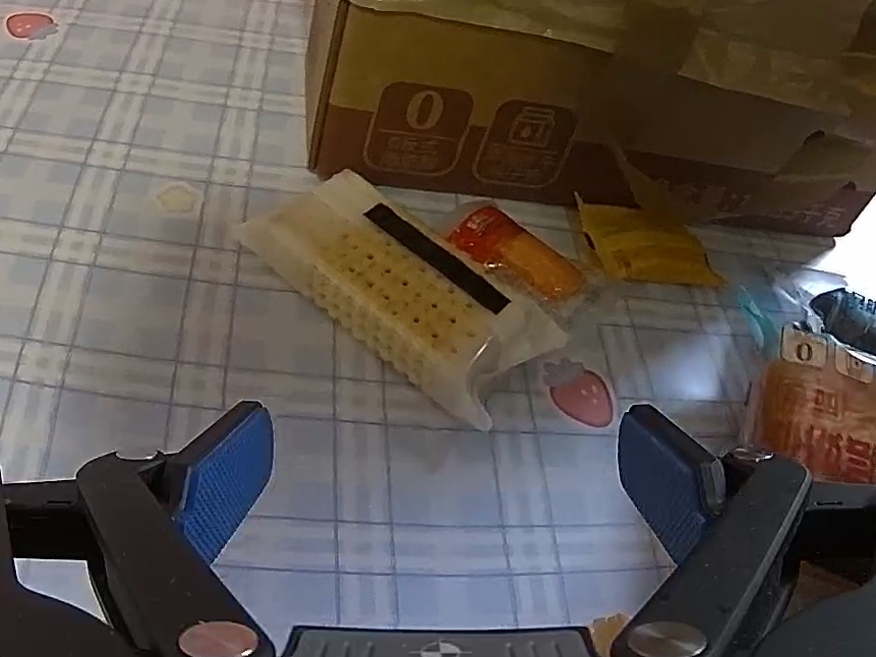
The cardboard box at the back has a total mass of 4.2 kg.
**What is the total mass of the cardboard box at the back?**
4.2 kg

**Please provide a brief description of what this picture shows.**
A gripper with blue pads is positioned over a checked cloth printed with strawberries, on which several small wrapped packets lie in front of a cardboard box.

**What is the Euclidean distance between the yellow packet seen at [645, 247] and the pale cracker pack seen at [401, 308]? Use centimetres. Roughly is fine.**
13 cm

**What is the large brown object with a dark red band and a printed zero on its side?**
It is a cardboard box.

**is the pale cracker pack seen at [401, 308] over 3.1 cm wide
True or false?**
true

